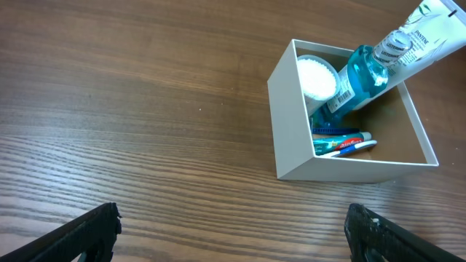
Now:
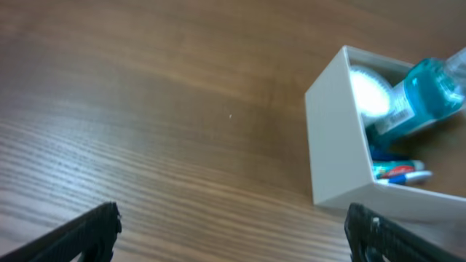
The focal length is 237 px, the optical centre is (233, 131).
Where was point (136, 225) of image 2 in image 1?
[126, 212]
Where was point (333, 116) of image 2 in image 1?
[287, 102]
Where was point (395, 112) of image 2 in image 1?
[340, 93]
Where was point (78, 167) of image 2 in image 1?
[69, 170]
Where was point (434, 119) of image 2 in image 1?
[370, 98]
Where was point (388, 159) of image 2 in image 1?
[340, 133]
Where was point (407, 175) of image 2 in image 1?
[355, 146]
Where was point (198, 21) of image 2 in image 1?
[163, 20]
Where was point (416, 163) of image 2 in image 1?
[364, 134]
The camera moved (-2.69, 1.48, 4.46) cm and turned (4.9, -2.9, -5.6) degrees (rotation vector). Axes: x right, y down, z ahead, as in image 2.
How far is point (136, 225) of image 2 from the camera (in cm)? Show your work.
Same point in image 1: (126, 212)
Lens distortion: small
Corrected for the turn = (126, 212) rotated by (-4.9, 2.9, 5.6) degrees = (129, 223)
Shift in x = 129 - 136 = -7 px, too small to triangulate
Depth by eye: about 24.3 cm
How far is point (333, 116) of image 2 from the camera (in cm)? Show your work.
Same point in image 1: (287, 102)
Lens distortion: small
Corrected for the turn = (287, 102) rotated by (-4.9, 2.9, 5.6) degrees = (301, 128)
Shift in x = 301 - 333 = -32 px
Pixels from centre = 301 - 233 = 68 px
Depth = (focal length * move right - pixels from centre * move ahead) / shift = (237 * (-2.69) - 68 * 4.46) / (-32) = (-637.53 - 303.28) / (-32) = -940.81 / (-32) = 29.4 cm
